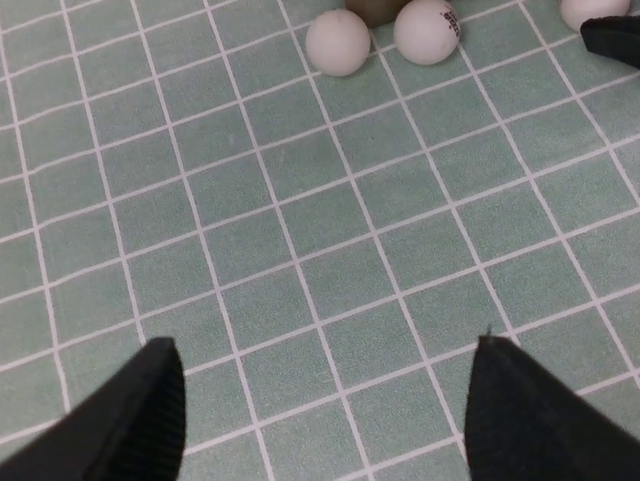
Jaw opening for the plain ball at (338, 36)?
3.9 centimetres
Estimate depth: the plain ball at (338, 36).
40.7 centimetres
